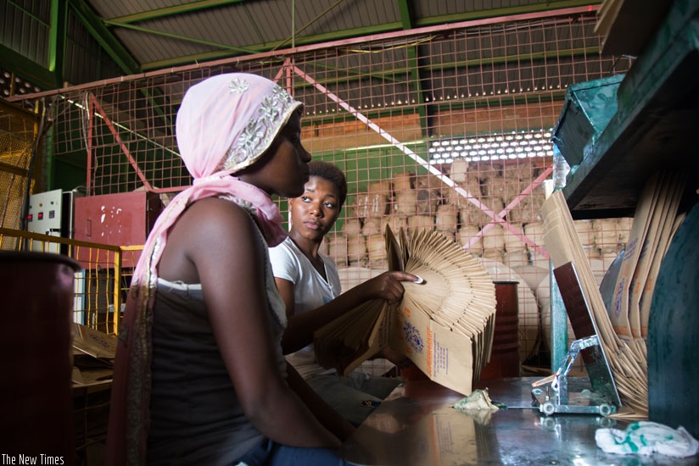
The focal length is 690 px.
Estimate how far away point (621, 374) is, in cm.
185.7
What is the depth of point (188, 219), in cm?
184.1
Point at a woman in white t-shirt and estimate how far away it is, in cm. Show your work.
Location: (326, 296)
Endpoints: (310, 163), (349, 420)
Apparent size = √((349 − 310)² + (420 − 163)²) = 260 px
True size ≈ 90.0 cm
Distance from the camera = focal length × true size / apparent size = 690 × 90.0 / 260 = 238.8 cm
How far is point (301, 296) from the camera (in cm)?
239.1
